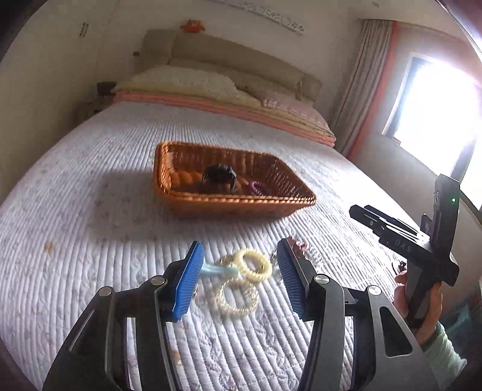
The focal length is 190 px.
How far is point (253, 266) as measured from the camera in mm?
245

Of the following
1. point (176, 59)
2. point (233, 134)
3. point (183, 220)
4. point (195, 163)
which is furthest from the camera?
point (176, 59)

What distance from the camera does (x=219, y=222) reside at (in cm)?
29.6

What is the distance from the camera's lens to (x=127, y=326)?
126mm

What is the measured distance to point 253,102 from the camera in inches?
43.55

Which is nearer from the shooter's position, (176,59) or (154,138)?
(154,138)

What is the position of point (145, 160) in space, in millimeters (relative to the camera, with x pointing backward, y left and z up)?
(-375, 216, 87)

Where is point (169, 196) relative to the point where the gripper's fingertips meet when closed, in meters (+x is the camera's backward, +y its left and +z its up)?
(-0.085, 0.087, 0.037)

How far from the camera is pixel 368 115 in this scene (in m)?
1.553

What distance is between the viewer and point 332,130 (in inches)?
79.41

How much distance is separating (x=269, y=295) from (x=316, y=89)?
2142mm

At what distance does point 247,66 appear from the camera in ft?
4.539

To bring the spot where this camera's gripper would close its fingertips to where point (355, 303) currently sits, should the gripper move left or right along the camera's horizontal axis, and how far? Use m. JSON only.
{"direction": "right", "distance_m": 0.051}

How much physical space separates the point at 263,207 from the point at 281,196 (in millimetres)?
119

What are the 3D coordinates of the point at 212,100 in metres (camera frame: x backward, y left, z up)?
(-1.020, 0.179, 0.608)

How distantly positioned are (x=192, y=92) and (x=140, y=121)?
523 millimetres

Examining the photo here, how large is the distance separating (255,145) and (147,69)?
4.370 feet

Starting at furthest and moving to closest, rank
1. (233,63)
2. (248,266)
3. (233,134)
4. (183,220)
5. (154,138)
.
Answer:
1. (233,63)
2. (233,134)
3. (154,138)
4. (183,220)
5. (248,266)

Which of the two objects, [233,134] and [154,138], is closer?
[154,138]

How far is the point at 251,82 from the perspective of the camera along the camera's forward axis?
1.468 meters

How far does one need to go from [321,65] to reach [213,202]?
2.293 meters

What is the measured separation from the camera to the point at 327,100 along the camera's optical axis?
1900mm

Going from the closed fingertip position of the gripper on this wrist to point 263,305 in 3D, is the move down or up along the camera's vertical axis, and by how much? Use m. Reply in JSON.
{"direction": "down", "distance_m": 0.096}

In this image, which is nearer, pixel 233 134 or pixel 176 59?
pixel 233 134

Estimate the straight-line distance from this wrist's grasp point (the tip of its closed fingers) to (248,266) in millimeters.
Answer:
127

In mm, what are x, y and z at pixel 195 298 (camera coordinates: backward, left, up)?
(-184, 52, -113)

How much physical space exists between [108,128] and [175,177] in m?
0.384
